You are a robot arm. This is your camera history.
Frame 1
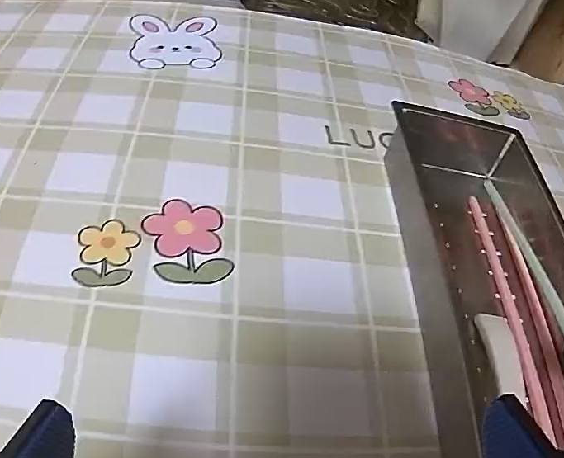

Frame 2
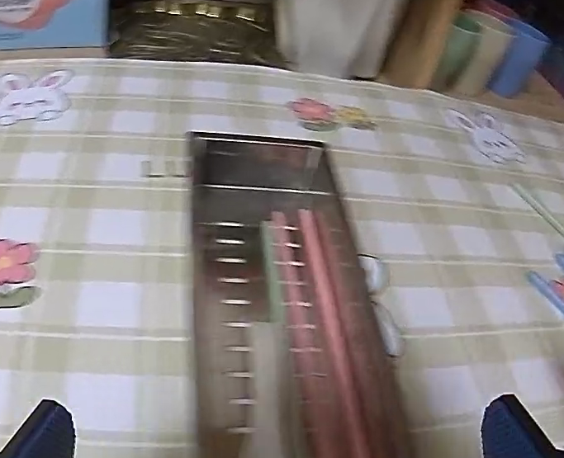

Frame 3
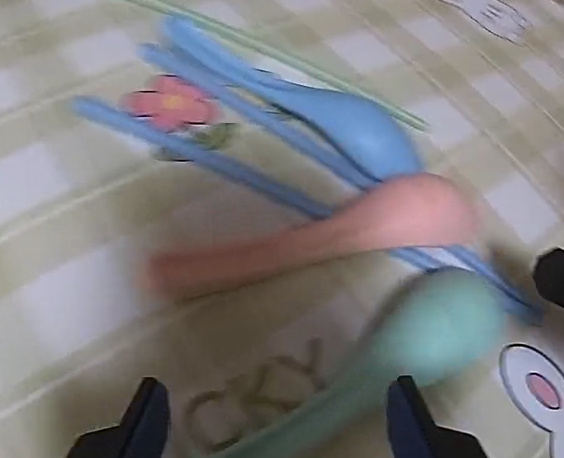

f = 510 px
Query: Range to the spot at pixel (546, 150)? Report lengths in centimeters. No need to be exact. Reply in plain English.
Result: In this image, the depth of the spot at pixel (546, 150) is roughly 27 cm.
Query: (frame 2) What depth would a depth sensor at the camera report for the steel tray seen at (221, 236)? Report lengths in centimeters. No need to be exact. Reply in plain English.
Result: The depth at the steel tray seen at (221, 236) is 33 cm.
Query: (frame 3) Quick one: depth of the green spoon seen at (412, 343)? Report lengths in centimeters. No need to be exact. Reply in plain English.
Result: The green spoon seen at (412, 343) sits 17 cm from the camera.
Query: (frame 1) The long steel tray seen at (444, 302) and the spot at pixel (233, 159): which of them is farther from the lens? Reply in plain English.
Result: Checking the long steel tray seen at (444, 302) against the spot at pixel (233, 159), the farther from the camera turns out to be the spot at pixel (233, 159).
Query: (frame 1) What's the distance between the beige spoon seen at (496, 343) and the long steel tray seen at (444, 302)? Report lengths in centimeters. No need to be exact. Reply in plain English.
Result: The Euclidean distance from the beige spoon seen at (496, 343) to the long steel tray seen at (444, 302) measures 5 cm.
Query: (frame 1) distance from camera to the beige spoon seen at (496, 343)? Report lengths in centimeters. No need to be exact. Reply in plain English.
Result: In camera coordinates, the beige spoon seen at (496, 343) has a depth of 24 cm.
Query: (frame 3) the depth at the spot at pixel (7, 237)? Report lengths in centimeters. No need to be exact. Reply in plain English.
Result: The distance between the lens and the spot at pixel (7, 237) is 17 cm.
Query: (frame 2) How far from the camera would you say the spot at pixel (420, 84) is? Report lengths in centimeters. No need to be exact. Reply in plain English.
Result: The z-distance from the camera to the spot at pixel (420, 84) is 55 cm.
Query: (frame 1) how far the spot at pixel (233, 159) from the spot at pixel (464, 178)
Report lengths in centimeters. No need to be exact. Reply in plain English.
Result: The distance of the spot at pixel (233, 159) from the spot at pixel (464, 178) is about 16 cm.
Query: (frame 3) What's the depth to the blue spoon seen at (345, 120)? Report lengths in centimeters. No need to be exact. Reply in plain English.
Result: By my estimate, the blue spoon seen at (345, 120) is 22 cm from the camera.
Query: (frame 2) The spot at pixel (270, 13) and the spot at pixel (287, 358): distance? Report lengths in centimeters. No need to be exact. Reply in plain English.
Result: Measured in 3D, the distance from the spot at pixel (270, 13) to the spot at pixel (287, 358) is 56 cm.
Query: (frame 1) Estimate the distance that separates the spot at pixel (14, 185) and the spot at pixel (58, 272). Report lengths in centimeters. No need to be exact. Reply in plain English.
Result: The distance separating the spot at pixel (14, 185) and the spot at pixel (58, 272) is roughly 7 cm.
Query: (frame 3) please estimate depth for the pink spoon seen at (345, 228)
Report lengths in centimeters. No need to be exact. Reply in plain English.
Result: The distance from the camera to the pink spoon seen at (345, 228) comes out to 19 cm.
